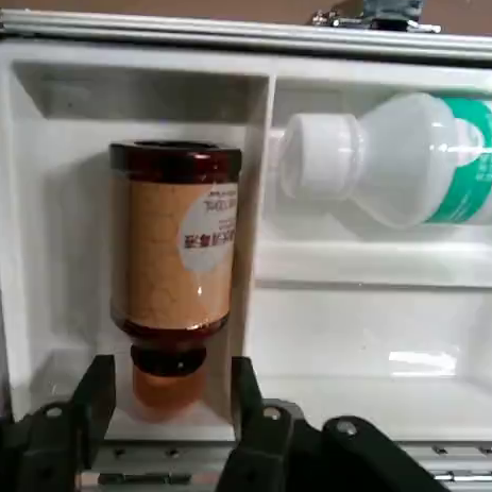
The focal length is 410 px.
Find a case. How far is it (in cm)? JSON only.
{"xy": [400, 329], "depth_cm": 19.2}
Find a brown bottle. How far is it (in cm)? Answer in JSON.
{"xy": [175, 188], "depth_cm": 12.2}
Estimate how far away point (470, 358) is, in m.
0.198
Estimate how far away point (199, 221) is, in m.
0.128
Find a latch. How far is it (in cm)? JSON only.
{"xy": [374, 9], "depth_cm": 11.4}
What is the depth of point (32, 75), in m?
0.130
